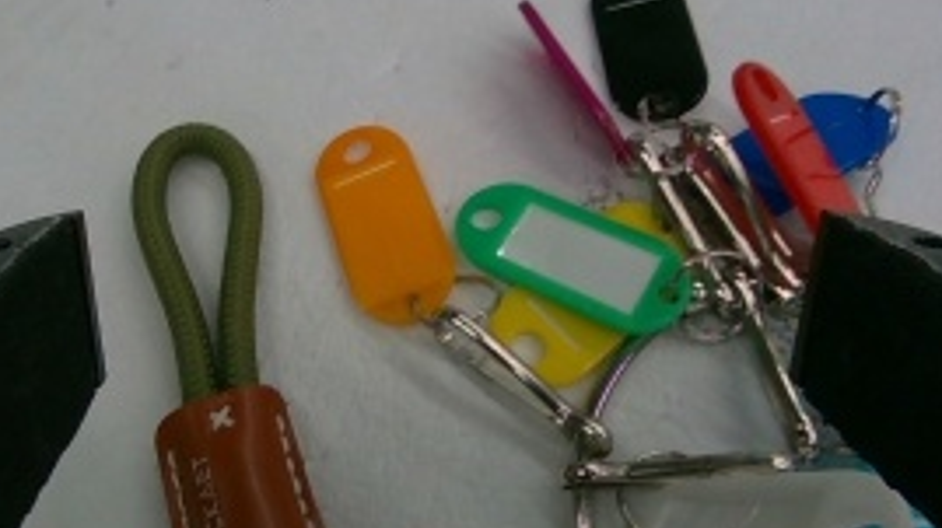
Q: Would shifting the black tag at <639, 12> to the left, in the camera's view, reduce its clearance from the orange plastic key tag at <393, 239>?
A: yes
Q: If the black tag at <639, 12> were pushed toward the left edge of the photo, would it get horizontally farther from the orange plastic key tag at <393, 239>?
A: no
